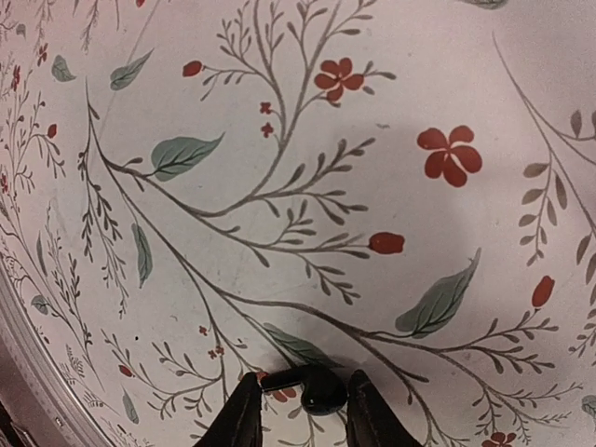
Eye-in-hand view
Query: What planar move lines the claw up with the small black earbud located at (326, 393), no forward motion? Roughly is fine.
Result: Move 7 millimetres to the right and 2 millimetres down.
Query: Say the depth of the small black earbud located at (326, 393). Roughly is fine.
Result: 92 millimetres, roughly.
